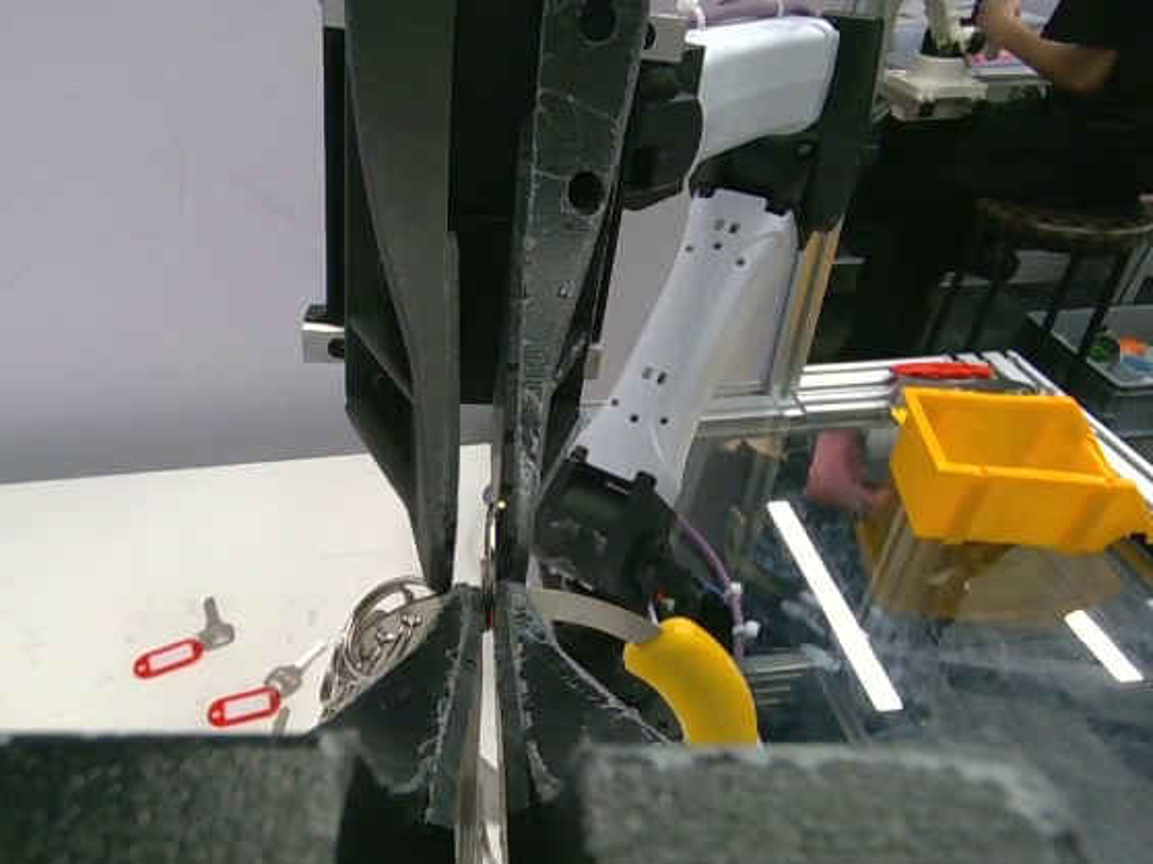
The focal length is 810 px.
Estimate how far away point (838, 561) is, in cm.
64.7
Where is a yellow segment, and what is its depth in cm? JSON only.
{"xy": [683, 665], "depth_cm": 16.7}
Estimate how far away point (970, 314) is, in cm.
200.7
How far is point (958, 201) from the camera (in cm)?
172.4
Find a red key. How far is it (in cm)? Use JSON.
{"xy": [260, 702], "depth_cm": 54.9}
